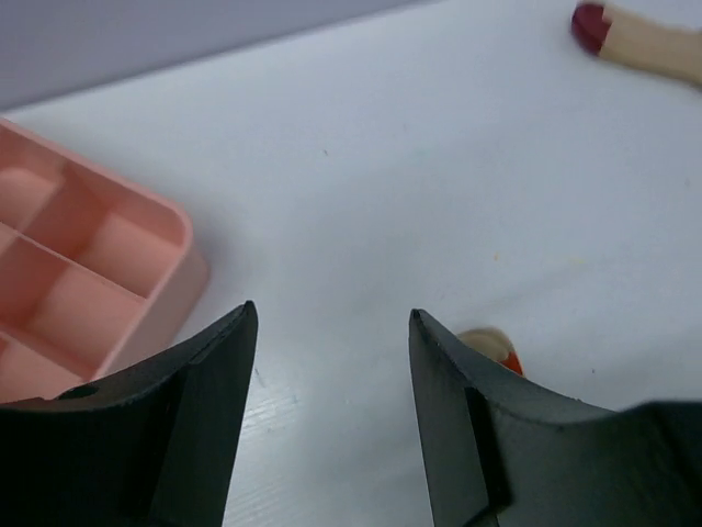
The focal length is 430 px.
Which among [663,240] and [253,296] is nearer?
[253,296]

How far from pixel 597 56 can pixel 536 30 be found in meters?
0.069

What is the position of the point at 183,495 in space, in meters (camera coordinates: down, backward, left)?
(0.047, -0.087, 0.034)

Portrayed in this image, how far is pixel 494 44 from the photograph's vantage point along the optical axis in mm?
451

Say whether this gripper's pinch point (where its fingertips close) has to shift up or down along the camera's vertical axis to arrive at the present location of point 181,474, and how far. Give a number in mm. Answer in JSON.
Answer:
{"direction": "down", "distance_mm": 24}

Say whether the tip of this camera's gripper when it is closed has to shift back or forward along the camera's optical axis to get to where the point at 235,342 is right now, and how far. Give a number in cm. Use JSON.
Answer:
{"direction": "back", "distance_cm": 2.8}

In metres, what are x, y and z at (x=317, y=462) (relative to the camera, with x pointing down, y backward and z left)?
(0.144, -0.313, 0.023)

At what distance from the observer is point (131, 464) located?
66mm

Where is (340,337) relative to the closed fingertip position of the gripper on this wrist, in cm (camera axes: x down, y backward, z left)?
(3.9, -19.4, 0.1)

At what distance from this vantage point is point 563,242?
0.381 m

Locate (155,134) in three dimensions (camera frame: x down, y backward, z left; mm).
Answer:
(-122, -395, 180)

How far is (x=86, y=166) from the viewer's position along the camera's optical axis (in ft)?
0.949

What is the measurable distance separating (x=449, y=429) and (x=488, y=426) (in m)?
0.028

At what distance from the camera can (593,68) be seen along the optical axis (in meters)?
0.448

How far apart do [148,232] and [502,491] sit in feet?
1.157

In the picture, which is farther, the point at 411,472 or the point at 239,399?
the point at 411,472

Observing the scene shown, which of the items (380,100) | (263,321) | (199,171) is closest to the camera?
(263,321)

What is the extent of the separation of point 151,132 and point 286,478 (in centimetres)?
32.2

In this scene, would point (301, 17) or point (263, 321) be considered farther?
point (301, 17)

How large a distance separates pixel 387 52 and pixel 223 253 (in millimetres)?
268

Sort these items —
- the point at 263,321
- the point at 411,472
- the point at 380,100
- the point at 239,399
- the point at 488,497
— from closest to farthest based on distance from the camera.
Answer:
the point at 488,497 < the point at 239,399 < the point at 411,472 < the point at 263,321 < the point at 380,100

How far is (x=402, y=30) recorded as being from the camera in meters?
0.451

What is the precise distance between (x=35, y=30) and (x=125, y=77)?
7.9 centimetres

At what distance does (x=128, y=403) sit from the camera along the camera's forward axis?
0.067 metres

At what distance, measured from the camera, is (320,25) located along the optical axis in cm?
44.8

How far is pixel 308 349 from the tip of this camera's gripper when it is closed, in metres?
0.198

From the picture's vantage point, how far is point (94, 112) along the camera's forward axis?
400mm
